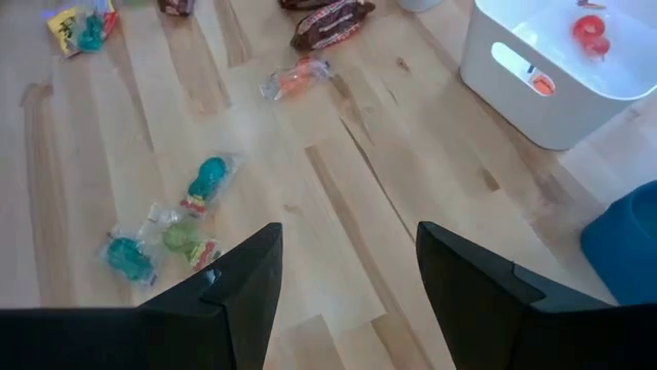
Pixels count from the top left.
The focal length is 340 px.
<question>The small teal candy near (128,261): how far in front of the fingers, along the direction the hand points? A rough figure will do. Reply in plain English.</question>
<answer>Estimated 13 centimeters.</answer>
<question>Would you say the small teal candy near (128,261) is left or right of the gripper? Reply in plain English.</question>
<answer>I'm going with left.</answer>
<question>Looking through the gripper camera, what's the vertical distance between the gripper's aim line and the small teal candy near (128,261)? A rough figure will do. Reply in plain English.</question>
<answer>It's 10 centimeters down.</answer>
